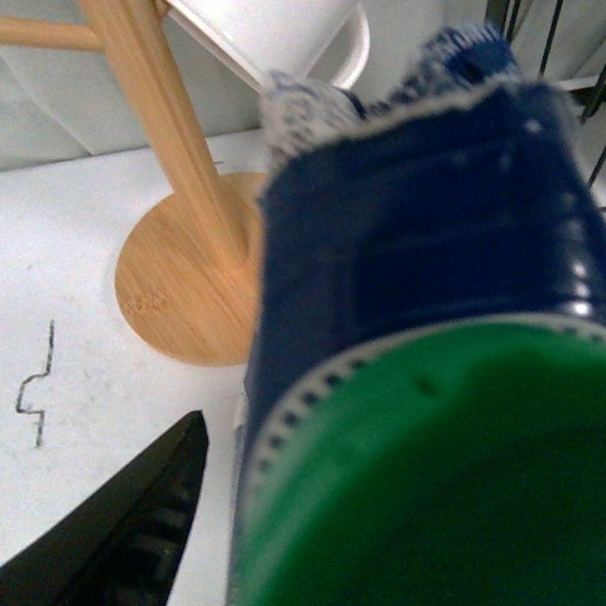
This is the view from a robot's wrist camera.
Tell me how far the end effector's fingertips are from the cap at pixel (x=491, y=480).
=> 2.8cm
